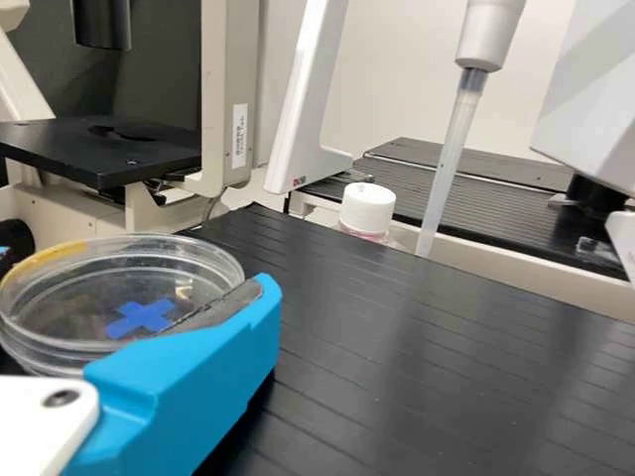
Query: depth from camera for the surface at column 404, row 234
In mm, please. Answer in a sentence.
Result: Relative to the camera, the surface at column 404, row 234 sits at a depth of 379 mm.
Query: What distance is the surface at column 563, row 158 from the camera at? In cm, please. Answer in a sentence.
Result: The estimated depth of the surface at column 563, row 158 from the camera is 45.8 cm.
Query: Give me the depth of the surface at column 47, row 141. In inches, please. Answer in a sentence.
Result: The distance between the lens and the surface at column 47, row 141 is 14.6 in.
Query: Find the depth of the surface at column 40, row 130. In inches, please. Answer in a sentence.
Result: The distance between the lens and the surface at column 40, row 130 is 15.8 in.
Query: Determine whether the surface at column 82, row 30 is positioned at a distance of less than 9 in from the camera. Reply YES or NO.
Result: NO.
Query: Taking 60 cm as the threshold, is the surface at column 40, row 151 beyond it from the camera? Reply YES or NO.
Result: NO.
